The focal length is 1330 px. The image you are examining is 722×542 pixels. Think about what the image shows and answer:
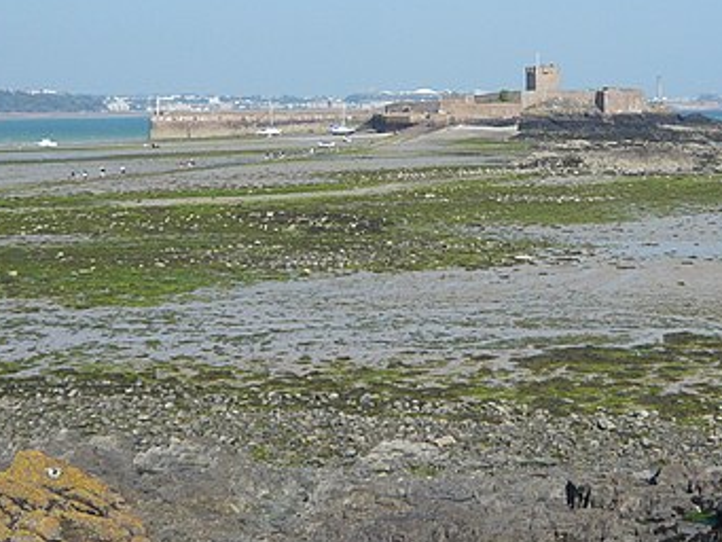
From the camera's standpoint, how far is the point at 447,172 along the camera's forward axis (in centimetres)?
6206

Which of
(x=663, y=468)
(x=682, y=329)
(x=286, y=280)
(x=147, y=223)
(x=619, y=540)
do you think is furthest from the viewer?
(x=147, y=223)

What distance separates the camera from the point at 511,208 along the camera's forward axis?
4260 centimetres

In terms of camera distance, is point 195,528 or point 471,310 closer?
point 195,528

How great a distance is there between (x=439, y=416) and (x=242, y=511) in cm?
405

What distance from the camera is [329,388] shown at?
1708 cm

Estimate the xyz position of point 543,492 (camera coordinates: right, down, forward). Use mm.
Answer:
(1665, 2011, 12198)

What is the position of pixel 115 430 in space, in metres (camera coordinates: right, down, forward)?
(-2.67, 1.74, 15.28)

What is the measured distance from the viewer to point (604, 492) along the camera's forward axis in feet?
36.9

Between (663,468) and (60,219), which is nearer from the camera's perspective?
(663,468)

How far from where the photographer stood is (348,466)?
527 inches

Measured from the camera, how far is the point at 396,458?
13.6 metres

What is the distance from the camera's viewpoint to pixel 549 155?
72707 millimetres

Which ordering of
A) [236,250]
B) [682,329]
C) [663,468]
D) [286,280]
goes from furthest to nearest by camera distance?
[236,250]
[286,280]
[682,329]
[663,468]

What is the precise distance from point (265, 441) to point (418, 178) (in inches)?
1709

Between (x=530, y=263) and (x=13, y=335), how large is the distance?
1162cm

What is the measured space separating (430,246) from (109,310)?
33.9 ft

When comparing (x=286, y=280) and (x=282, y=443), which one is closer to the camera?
(x=282, y=443)

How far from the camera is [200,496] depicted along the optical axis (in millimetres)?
12211

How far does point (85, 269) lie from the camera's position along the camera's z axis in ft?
96.0

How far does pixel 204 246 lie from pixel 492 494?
2179 cm

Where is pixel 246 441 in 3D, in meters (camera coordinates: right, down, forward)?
(-1.18, 1.79, 14.51)

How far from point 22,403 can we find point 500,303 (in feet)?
31.3
